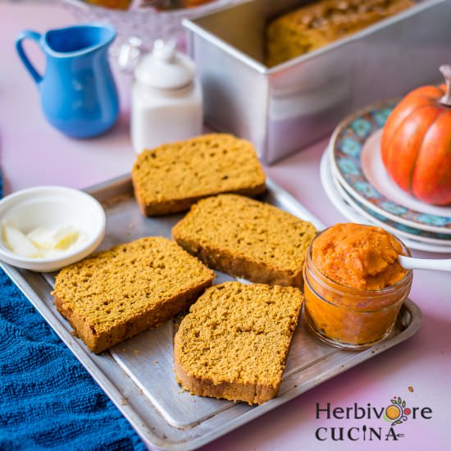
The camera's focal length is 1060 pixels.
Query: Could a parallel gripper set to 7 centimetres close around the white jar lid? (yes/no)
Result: Yes
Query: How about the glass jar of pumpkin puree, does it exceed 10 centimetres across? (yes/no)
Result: No
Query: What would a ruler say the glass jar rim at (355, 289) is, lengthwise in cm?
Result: 7.0 centimetres
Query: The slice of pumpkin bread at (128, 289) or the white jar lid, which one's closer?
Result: The slice of pumpkin bread
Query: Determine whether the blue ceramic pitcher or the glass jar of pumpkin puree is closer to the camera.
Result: The glass jar of pumpkin puree
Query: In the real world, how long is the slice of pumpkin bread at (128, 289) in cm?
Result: 11.2 centimetres
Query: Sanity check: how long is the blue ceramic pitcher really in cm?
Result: 9.6 centimetres
